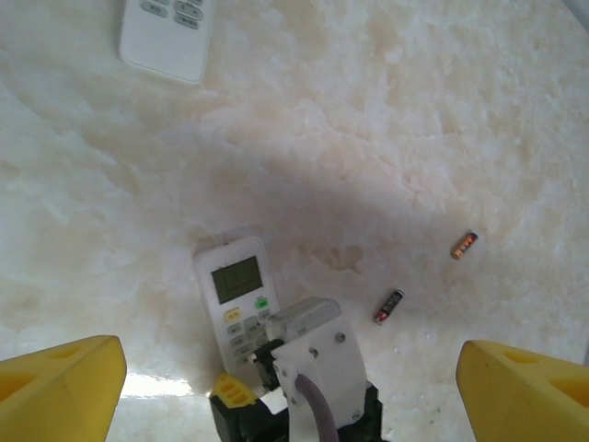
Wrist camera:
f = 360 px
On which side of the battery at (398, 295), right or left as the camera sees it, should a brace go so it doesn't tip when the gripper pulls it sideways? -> Left.
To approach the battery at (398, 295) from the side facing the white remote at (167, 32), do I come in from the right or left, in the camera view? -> Left.
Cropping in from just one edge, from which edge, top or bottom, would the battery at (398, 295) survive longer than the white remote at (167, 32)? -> Top.
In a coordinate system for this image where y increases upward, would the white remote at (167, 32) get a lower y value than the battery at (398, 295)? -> No.
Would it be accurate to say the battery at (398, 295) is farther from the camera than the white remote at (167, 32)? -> Yes.
